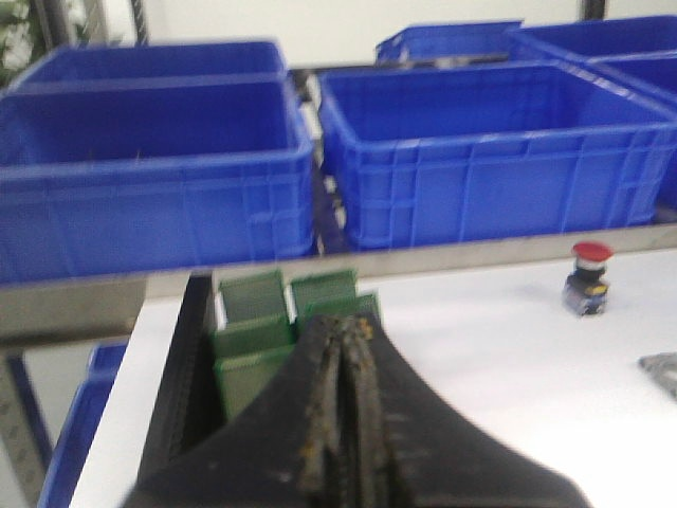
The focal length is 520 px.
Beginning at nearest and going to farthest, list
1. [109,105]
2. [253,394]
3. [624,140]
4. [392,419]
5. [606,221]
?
[392,419]
[253,394]
[624,140]
[606,221]
[109,105]

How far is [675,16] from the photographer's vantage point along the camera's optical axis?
3.736ft

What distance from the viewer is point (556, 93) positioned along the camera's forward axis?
0.824 m

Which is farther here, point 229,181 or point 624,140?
point 624,140

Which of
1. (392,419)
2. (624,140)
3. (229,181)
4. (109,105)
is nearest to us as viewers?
(392,419)

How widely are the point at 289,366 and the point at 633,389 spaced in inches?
18.60

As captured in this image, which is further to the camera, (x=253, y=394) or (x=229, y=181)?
(x=229, y=181)

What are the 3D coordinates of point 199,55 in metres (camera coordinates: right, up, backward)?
(-0.252, 0.320, -0.946)

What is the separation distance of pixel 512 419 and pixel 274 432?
1.370ft

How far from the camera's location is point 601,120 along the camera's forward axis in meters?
0.740

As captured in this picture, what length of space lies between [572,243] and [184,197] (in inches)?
18.41

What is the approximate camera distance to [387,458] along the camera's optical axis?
2.40 inches

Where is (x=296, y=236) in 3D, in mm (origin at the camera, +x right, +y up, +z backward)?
(-48, -4, -589)

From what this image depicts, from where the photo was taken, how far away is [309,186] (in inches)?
22.93

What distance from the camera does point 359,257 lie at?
2.008 ft

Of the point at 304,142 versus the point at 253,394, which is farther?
the point at 304,142

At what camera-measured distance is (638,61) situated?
0.870 metres

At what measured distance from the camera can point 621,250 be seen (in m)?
0.672

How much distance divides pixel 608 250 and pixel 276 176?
34.6 centimetres

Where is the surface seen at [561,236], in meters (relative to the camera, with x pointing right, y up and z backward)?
(0.273, -0.005, -0.646)

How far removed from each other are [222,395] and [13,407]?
1.766ft

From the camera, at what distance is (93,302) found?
1.883 ft

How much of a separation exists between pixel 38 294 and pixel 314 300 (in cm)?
32.8
